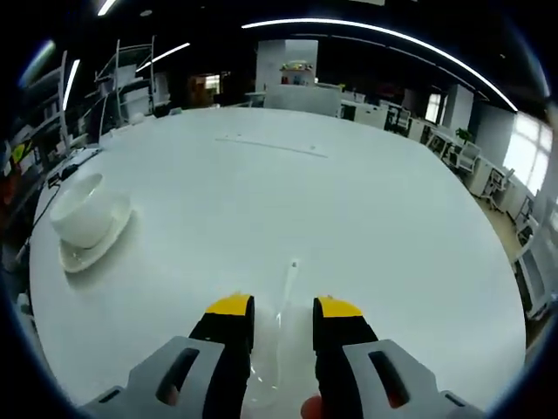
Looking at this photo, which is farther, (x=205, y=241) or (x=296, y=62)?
(x=296, y=62)

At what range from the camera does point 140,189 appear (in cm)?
23.8

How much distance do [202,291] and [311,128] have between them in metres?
0.564

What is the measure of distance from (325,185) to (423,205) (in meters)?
0.180

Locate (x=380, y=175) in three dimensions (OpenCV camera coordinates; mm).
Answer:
(187, -68, 317)

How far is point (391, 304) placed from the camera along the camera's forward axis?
124 millimetres

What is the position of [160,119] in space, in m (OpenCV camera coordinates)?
(-0.786, -0.590, 0.881)

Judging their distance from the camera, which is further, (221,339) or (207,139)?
(207,139)

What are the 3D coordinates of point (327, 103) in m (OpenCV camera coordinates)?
(0.244, -0.600, 0.881)

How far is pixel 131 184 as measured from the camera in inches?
9.90

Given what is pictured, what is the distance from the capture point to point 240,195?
0.235 m

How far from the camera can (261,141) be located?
415 mm

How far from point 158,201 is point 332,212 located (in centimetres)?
23.8

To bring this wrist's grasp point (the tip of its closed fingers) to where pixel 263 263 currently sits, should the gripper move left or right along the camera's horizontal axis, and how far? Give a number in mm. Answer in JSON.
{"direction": "left", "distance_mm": 29}

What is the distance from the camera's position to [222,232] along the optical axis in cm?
18.3

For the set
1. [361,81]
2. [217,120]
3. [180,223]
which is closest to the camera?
[180,223]

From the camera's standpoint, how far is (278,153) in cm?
36.1

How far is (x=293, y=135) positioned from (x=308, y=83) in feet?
11.861

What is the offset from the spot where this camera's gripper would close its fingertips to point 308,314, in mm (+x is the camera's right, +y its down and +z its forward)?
(7, 22, -6)

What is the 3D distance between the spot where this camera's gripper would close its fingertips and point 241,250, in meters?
0.066

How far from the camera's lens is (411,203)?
249mm

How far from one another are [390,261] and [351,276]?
5.1 centimetres

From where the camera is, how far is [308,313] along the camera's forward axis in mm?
122

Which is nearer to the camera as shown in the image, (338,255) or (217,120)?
(338,255)

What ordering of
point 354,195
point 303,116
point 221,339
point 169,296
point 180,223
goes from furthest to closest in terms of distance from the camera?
point 303,116 > point 354,195 > point 180,223 > point 169,296 > point 221,339

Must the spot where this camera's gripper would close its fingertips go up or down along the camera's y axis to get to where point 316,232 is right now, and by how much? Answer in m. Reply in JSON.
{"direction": "up", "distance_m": 0.033}

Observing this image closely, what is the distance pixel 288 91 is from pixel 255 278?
1.105 meters
